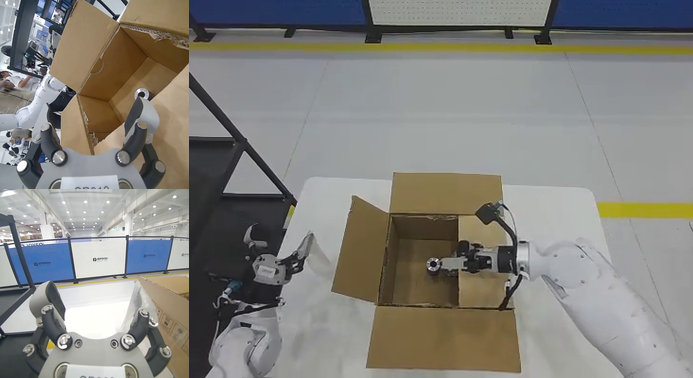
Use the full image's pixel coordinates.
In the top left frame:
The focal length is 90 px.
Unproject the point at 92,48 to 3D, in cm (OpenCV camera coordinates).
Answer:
(-0.7, -12.3, 24.1)

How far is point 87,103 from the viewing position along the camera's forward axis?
0.286m

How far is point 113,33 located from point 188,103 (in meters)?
0.217

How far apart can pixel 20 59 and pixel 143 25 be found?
93.9cm

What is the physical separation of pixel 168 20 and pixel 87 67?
0.656 ft

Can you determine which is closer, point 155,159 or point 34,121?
point 155,159

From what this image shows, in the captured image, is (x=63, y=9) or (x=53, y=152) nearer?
(x=53, y=152)

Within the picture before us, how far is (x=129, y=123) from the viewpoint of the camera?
0.085 m

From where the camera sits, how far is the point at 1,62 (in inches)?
160.39

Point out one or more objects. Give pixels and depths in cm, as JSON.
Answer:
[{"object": "metal cylinder", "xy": [141, 94], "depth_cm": 22.8}]

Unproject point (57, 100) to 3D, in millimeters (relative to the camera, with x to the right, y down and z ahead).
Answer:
(-379, 76, 892)

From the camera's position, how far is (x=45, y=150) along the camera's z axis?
64 mm

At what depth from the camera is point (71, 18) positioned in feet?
0.739

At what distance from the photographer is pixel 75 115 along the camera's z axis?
26.1 cm

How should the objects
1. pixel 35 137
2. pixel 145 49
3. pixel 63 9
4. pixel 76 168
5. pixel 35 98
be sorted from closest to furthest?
1. pixel 76 168
2. pixel 35 137
3. pixel 145 49
4. pixel 35 98
5. pixel 63 9

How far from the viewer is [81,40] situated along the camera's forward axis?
9.46 inches

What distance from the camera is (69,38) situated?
0.245 metres

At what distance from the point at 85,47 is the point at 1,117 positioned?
21.60 inches
